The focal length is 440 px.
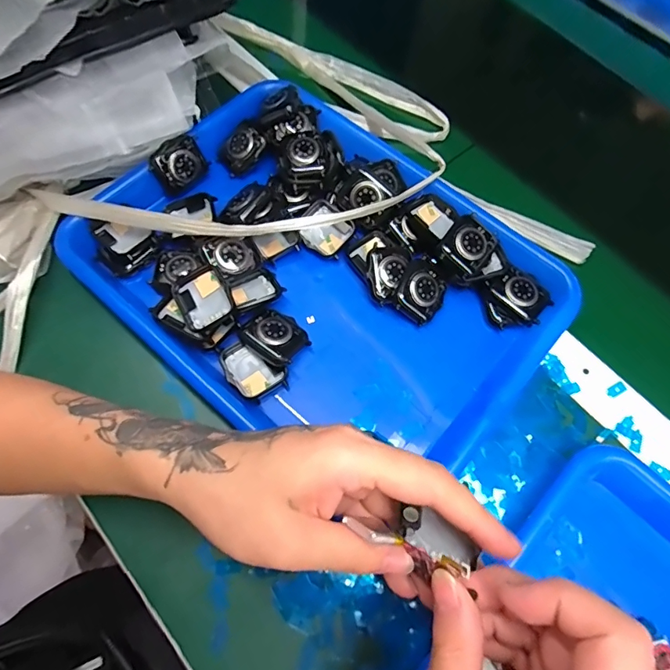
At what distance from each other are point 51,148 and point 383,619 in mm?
382

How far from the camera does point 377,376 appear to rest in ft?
1.06

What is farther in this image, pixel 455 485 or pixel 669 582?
pixel 669 582

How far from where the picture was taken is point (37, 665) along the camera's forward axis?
0.32 meters

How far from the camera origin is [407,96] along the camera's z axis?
440 mm

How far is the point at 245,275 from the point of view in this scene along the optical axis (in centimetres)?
33.7

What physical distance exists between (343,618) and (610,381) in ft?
0.83

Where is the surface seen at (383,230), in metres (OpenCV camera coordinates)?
(0.038, -0.084, 0.355)

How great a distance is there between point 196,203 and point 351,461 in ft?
0.88

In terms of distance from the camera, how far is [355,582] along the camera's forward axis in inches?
10.74

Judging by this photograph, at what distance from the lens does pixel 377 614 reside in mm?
267

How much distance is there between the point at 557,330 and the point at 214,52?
13.06 inches

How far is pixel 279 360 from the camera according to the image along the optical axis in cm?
30.9

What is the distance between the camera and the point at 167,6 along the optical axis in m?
0.29

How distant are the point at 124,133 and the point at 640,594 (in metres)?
0.47

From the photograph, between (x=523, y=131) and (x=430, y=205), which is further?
(x=523, y=131)

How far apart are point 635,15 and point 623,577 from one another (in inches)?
24.22

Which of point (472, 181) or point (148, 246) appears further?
point (472, 181)

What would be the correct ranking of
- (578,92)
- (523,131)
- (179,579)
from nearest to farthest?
(179,579)
(578,92)
(523,131)

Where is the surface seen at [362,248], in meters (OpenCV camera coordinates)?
(0.022, -0.070, 0.358)

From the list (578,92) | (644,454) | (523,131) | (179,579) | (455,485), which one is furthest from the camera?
(523,131)

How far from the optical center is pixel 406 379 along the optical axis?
1.067 ft

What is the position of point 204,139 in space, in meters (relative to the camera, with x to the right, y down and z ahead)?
(-0.111, -0.166, 0.377)
